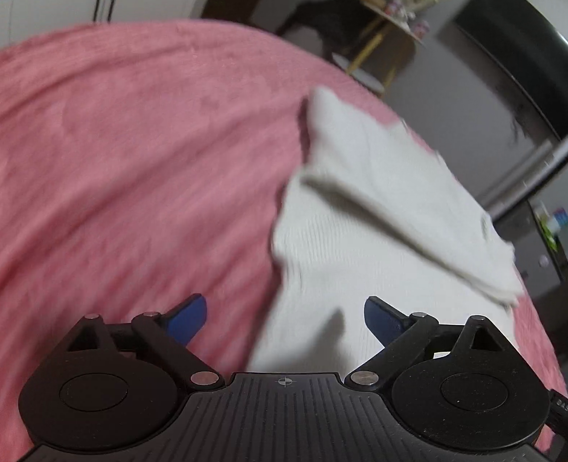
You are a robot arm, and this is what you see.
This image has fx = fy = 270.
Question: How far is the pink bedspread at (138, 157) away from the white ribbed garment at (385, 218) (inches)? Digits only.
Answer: 8.4

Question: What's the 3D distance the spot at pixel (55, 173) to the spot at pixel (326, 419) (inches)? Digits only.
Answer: 7.6

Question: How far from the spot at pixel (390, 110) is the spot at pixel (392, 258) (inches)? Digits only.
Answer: 14.0

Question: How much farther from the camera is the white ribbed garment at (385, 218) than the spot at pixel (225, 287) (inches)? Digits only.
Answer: 3.7

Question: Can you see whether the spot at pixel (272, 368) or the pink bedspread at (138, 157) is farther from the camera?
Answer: pink bedspread at (138, 157)

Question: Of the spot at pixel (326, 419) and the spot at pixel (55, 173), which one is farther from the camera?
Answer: spot at pixel (55, 173)

